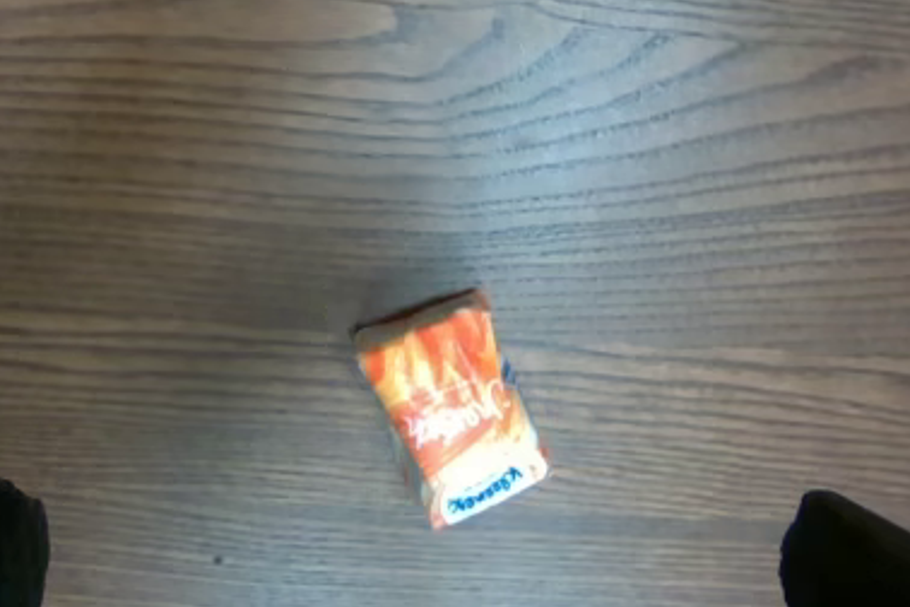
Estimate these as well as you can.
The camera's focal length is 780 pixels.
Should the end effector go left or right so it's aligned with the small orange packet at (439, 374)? right
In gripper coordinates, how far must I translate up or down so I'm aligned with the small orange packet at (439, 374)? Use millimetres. down by 89 millimetres
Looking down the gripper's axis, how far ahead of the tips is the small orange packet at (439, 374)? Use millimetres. 157 millimetres
